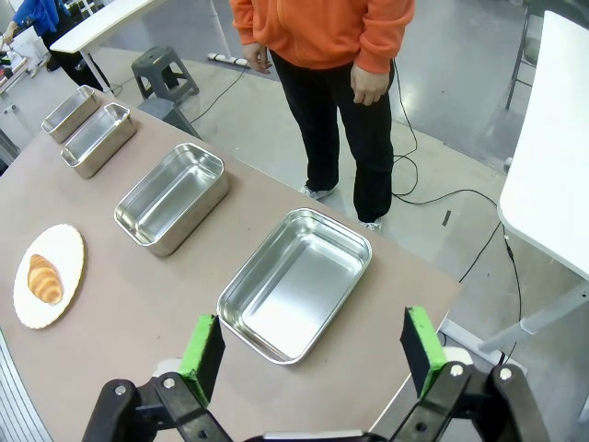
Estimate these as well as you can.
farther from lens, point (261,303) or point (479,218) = point (479,218)
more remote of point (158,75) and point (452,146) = point (158,75)
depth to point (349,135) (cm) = 103
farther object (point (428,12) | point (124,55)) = point (124,55)
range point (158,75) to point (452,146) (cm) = 181
